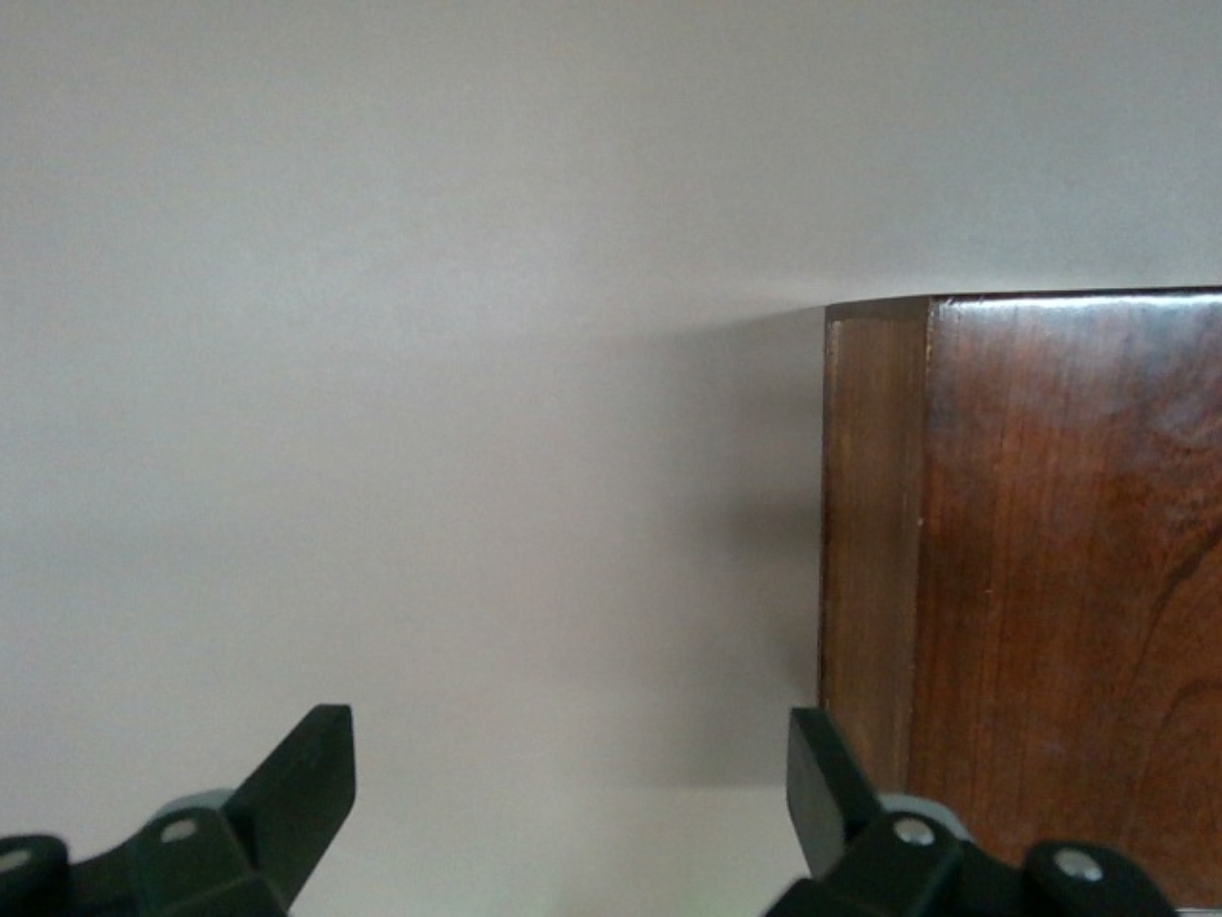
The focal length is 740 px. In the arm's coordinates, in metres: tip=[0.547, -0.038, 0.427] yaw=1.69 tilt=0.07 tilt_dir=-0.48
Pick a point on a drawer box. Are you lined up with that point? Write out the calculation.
Drawer box: at (1022, 574)
Spot straight below the gripper: (626, 463)
Offset right in the picture ≈ 0.211 m
Offset up in the picture ≈ -0.031 m
Picture right, in the arm's axes = (cos(yaw), sin(yaw)) = (cos(1.69), sin(1.69)) = (-0.119, 0.993)
Picture up, in the arm's axes = (-sin(yaw), cos(yaw)) = (-0.993, -0.119)
Move = offset right × picture right + offset up × picture up = 0.211 × (-0.119, 0.993) + (-0.031) × (-0.993, -0.119) = (0.006, 0.213) m
New position = tip + move = (0.547, -0.038) + (0.006, 0.213) = (0.553, 0.175) m
Distance to move = √(0.006² + 0.213²) = 0.213 m
Lined up (within 0.02 m)? 0.213 ≥ 0.02, so no
